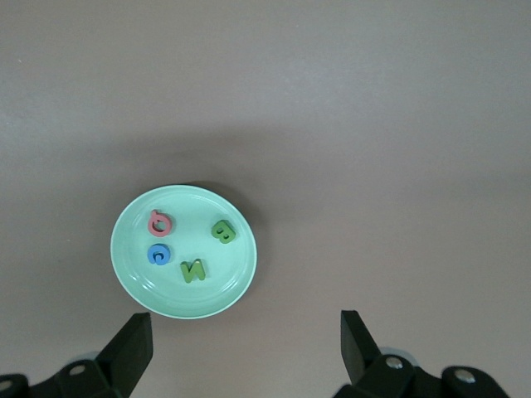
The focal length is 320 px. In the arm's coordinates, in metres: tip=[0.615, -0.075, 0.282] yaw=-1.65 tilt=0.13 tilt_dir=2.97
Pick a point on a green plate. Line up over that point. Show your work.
Green plate: pixel (141, 282)
Going straight down, the gripper lands at: (259, 192)
Gap right in the picture ≈ -0.172 m
Gap up in the picture ≈ -0.128 m
Picture right, in the arm's axes = (cos(yaw), sin(yaw)) = (cos(-1.65), sin(-1.65)) = (-0.079, -0.997)
Picture up, in the arm's axes = (-sin(yaw), cos(yaw)) = (0.997, -0.079)
Move = gap right × picture right + gap up × picture up = -0.172 × (-0.079, -0.997) + (-0.128) × (0.997, -0.079) = (-0.114, 0.182) m
Target = tip + move = (0.615, -0.075) + (-0.114, 0.182) = (0.501, 0.107) m
Distance to move = √((-0.114)² + 0.182²) = 0.215 m
Lined up to begin with (within 0.02 m)? 0.215 ≥ 0.02, so no
